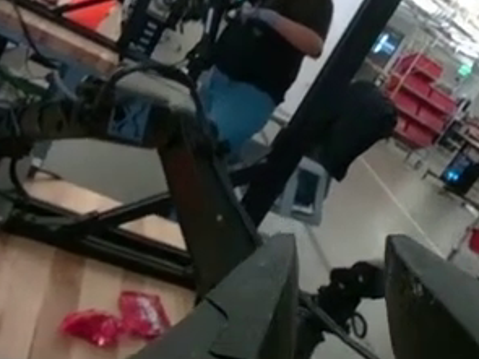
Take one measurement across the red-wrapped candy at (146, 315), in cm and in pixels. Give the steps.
Real size: about 6.3 cm
Endpoints: (120, 315), (166, 315)
Size in the image = 166 - 120 = 46 px
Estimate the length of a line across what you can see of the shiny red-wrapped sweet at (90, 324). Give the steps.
Real size: about 6.5 cm
Endpoints: (67, 316), (118, 335)
Size in the image = sqrt((118 - 67)^2 + (335 - 316)^2) = 54 px
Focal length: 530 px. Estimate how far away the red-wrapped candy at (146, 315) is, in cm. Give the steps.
Distance = focal length * real size / size in the image = 530 * 6.3 / 46 = 72.6 cm
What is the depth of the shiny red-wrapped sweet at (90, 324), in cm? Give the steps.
Distance = focal length * real size / size in the image = 530 * 6.5 / 54 = 63.8 cm
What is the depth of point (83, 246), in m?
0.743
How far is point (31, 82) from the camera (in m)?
2.533
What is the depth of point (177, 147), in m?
0.442
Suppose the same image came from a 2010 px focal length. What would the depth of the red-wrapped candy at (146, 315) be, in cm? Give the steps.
Distance = focal length * real size / size in the image = 2010 * 6.3 / 46 = 275.3 cm
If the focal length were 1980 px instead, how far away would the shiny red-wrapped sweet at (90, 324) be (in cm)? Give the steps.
Distance = focal length * real size / size in the image = 1980 * 6.5 / 54 = 238.3 cm
